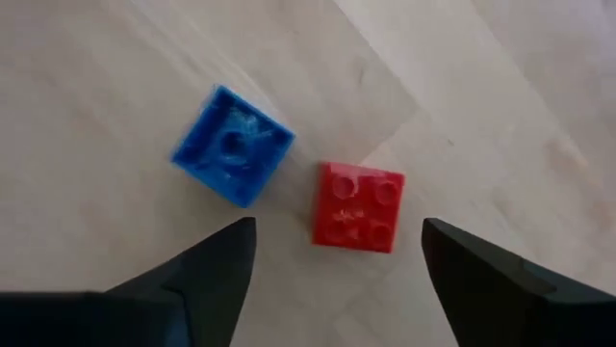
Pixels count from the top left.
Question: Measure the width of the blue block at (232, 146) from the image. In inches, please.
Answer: 1.3

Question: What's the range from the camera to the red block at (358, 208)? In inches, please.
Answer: 4.6

